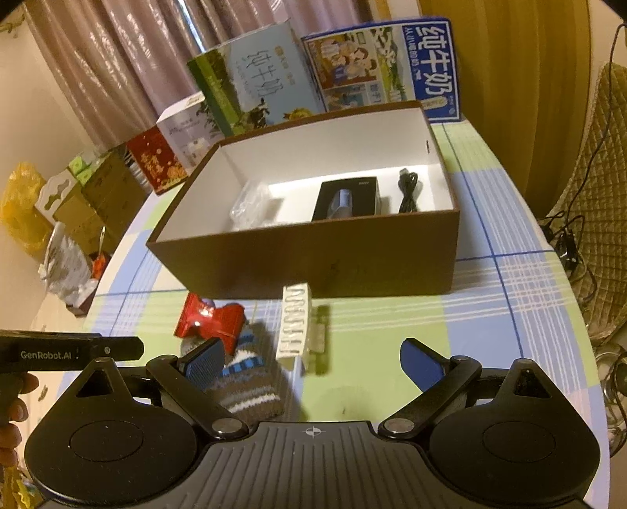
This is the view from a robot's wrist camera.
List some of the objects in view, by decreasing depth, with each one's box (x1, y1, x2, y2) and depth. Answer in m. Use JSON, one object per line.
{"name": "brown cardboard box", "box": [81, 151, 147, 238], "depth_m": 1.106}
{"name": "red plastic packet", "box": [91, 253, 107, 280], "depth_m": 0.997}
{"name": "brown cardboard box", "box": [54, 187, 121, 256], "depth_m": 0.994}
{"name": "red patterned box", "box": [127, 126, 187, 195], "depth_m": 0.585}
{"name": "blue milk carton box", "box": [188, 21, 326, 136], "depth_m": 0.451}
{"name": "blue milk carton box", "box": [303, 17, 461, 122], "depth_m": 0.447}
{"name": "white plastic object", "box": [230, 181, 271, 231], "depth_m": 0.419}
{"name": "black coiled cable", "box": [398, 168, 419, 213], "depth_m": 0.387}
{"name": "black box", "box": [312, 177, 380, 221], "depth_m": 0.364}
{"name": "red plastic packet", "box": [174, 292, 245, 356], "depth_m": 0.279}
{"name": "white plastic object", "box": [275, 283, 324, 371], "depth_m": 0.274}
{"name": "brown cardboard box", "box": [147, 101, 460, 299], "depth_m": 0.259}
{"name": "striped knitted sock", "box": [209, 324, 284, 426], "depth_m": 0.245}

